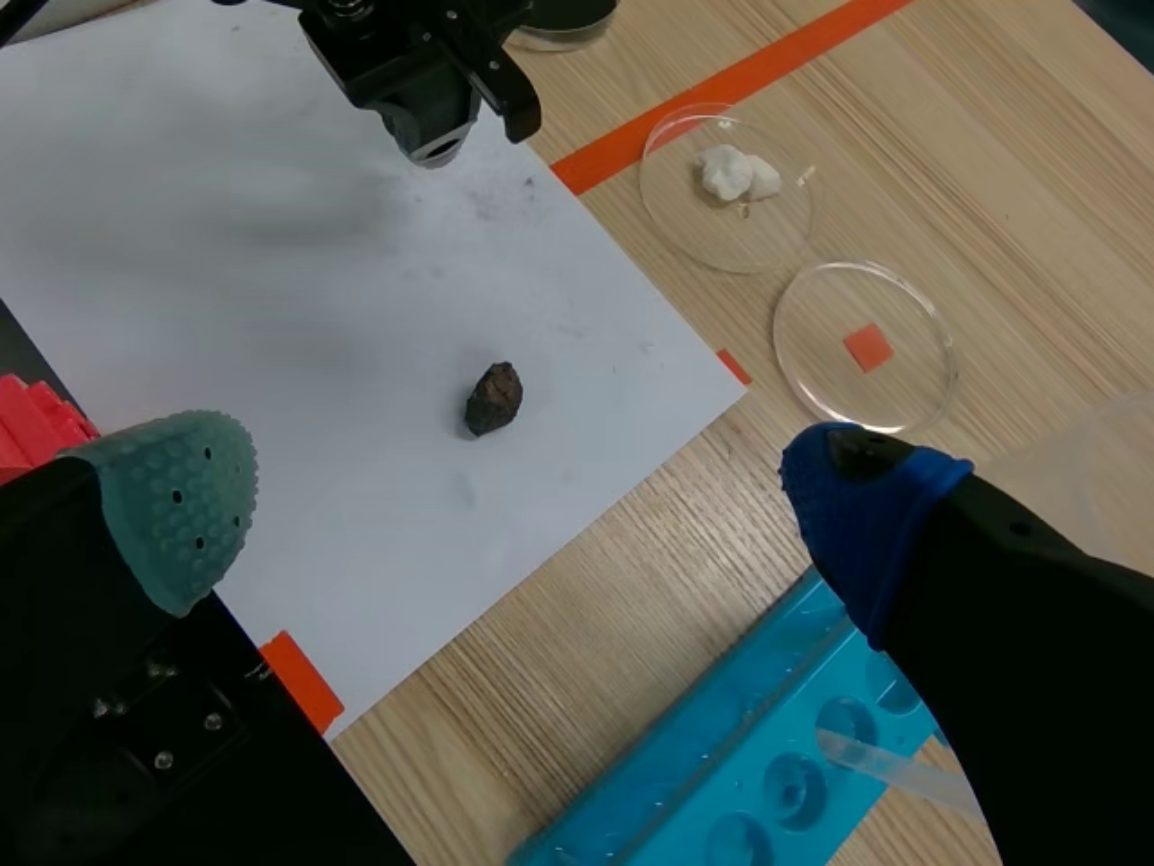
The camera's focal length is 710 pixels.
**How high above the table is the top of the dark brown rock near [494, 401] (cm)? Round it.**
2 centimeters

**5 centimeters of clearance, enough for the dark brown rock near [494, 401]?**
yes

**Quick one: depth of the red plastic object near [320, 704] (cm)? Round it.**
23 centimeters

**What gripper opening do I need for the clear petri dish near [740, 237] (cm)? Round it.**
9 centimeters

